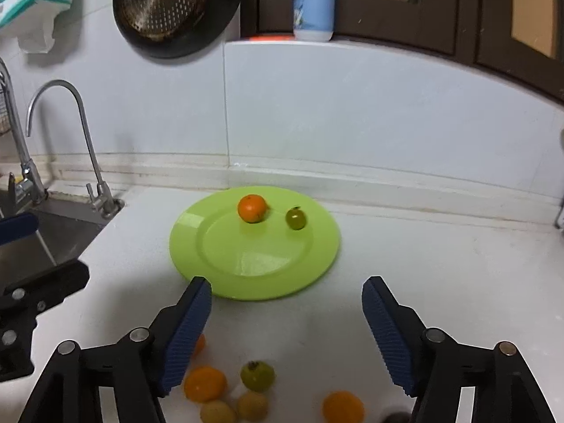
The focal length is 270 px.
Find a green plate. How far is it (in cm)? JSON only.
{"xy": [221, 274], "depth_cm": 30.2}
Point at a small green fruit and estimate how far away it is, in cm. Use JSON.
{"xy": [295, 219], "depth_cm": 36.9}
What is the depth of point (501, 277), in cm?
29.8
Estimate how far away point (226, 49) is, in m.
0.34
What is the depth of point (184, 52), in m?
0.34
